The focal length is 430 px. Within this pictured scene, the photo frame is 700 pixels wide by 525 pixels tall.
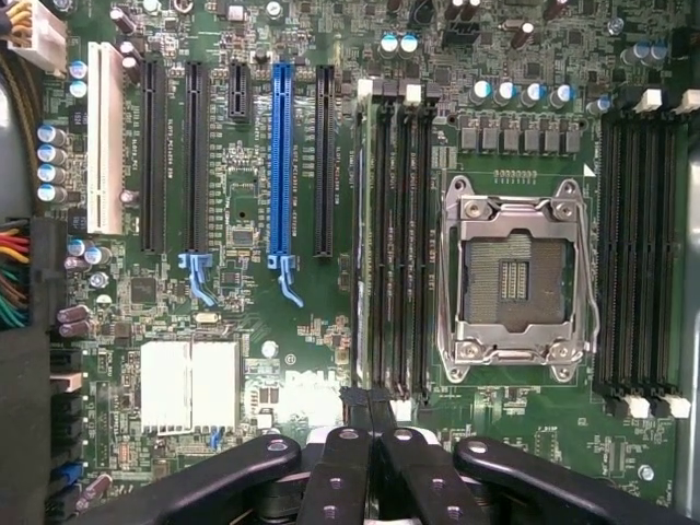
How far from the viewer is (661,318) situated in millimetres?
216

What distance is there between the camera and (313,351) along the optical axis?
21.3cm

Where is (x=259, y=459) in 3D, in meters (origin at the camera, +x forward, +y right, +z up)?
(0.093, -0.019, -0.042)

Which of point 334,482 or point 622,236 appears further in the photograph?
point 622,236

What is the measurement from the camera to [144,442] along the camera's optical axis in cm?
21.1

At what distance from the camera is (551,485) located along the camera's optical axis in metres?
0.086

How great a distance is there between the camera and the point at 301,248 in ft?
0.694

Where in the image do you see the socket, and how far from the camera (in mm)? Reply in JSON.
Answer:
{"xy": [516, 275], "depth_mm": 214}

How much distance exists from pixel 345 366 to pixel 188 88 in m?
0.152

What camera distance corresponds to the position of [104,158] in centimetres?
19.4

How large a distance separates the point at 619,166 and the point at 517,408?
133 millimetres

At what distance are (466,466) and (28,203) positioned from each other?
22.0cm

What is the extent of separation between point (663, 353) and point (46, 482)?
0.976 feet

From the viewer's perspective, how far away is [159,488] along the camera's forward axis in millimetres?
81

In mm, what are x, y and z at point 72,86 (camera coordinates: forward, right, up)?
(196, -127, 83)

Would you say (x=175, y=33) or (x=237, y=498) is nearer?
(x=237, y=498)

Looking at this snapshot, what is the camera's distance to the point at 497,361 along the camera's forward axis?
0.698 feet

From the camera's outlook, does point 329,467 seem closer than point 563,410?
Yes
